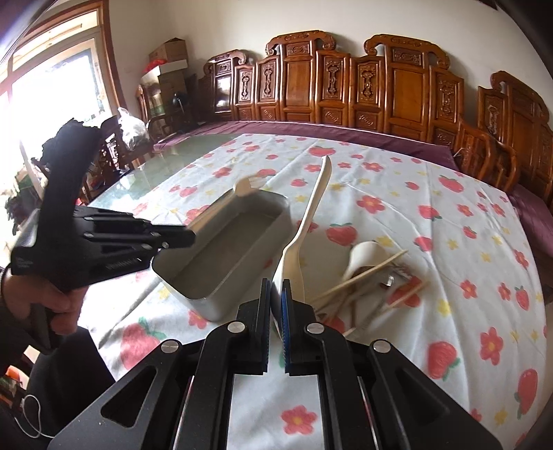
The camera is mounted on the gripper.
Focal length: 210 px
the surface at <305, 377> compared to the surface at <401, 308>, nearer: The surface at <305, 377>
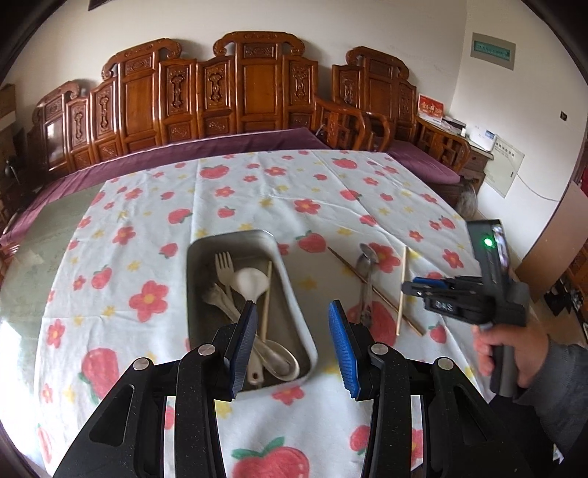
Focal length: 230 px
the surface at <132, 217> compared to the surface at <290, 314>, nearer: The surface at <290, 314>
